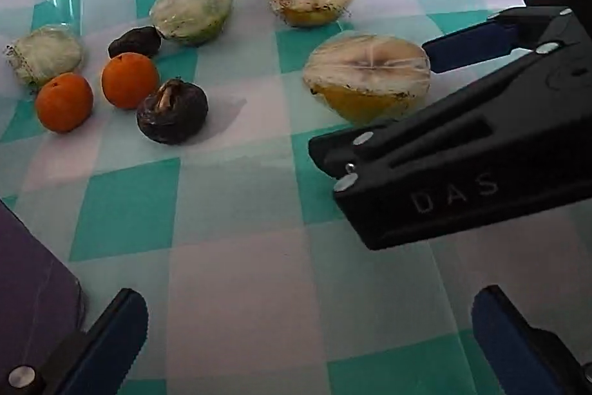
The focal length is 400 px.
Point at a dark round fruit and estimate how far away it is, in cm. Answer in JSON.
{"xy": [171, 116], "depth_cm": 19.2}
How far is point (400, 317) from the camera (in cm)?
13.1
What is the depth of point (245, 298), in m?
0.142
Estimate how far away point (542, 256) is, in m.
0.137
